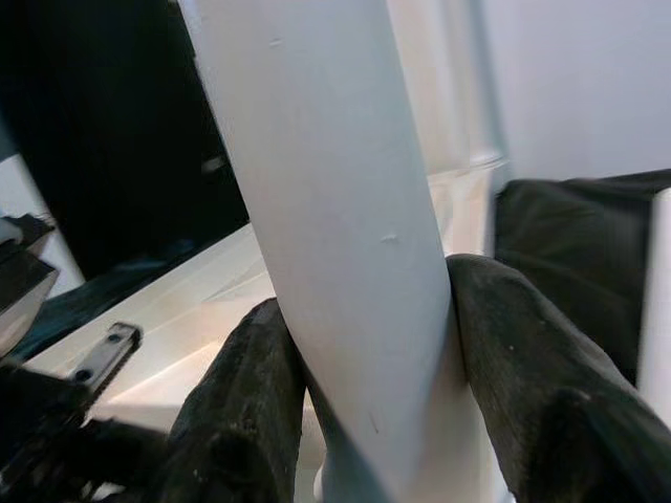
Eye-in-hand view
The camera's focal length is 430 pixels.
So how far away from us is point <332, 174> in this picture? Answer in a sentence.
Point <332, 174> sits about 65 millimeters away.
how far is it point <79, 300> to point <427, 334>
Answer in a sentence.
It comes to 794 millimeters.
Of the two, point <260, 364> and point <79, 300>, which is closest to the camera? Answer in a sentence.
That would be point <260, 364>.
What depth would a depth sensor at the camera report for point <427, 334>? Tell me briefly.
Depth: 72 millimeters.
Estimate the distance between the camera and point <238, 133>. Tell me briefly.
70 millimeters or so.
